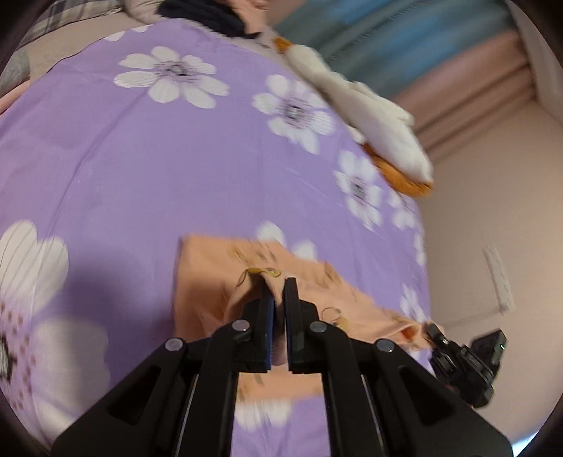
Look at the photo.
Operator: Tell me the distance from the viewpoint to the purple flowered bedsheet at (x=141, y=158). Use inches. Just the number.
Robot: 8.0
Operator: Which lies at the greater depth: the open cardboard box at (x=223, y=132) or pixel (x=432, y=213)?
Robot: not visible
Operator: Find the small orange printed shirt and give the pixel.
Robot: (x=211, y=278)
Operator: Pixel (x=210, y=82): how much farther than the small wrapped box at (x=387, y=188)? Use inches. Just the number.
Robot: small wrapped box not found
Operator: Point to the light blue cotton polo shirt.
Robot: not visible
